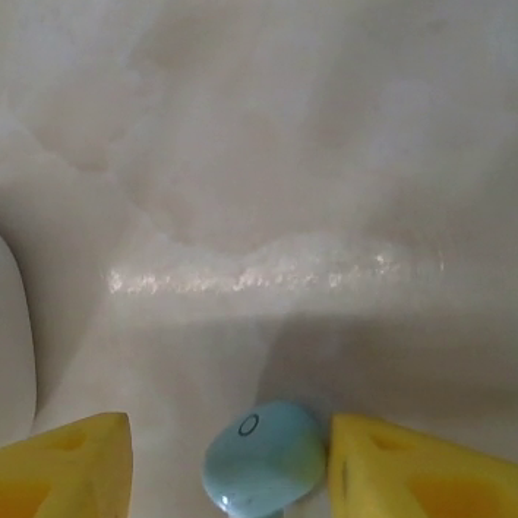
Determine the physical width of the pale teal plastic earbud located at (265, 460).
The pale teal plastic earbud located at (265, 460): about 2.1 centimetres.

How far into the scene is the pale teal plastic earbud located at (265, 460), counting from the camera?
That's 9.1 centimetres.

